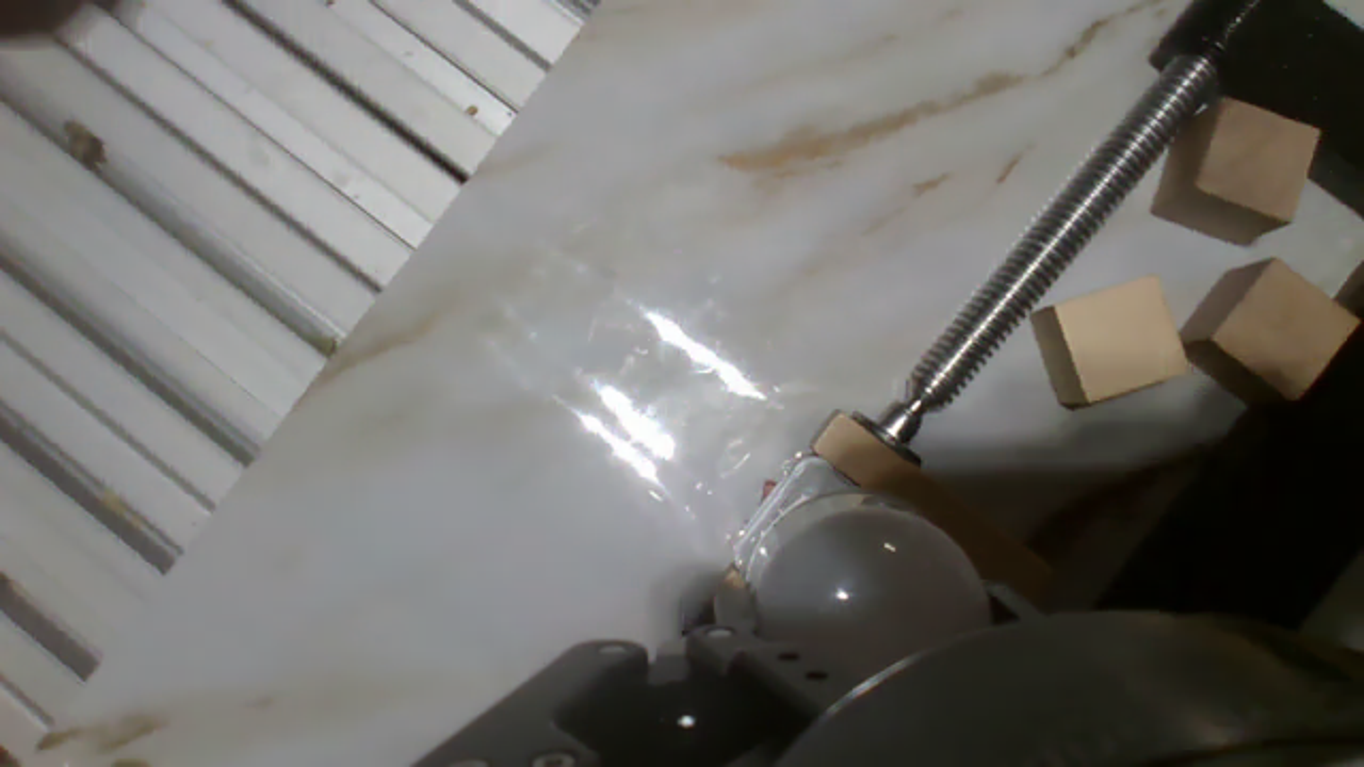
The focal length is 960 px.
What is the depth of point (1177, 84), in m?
0.286
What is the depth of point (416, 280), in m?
0.317
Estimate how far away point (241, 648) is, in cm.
31.6
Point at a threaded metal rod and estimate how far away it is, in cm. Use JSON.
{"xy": [1053, 241], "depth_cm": 28.7}
